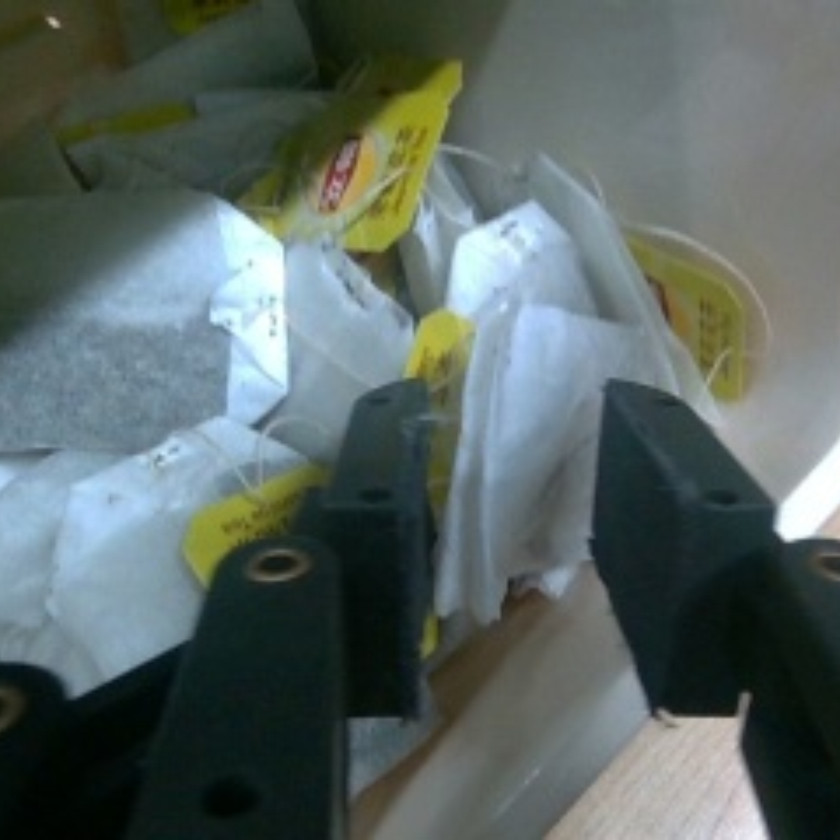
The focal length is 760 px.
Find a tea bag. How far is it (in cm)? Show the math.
Pixel: (61, 341)
Edges: (79, 198), (89, 449)
Size in the image = √((89 - 79)² + (449 - 198)²) = 251 px
Physical size ≈ 3.8 cm
Distance = focal length · physical size / size in the image = 760 · 3.8 / 251 = 11.5 cm
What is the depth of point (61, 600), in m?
0.092
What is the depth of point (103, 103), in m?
0.147
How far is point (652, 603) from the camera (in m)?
0.083
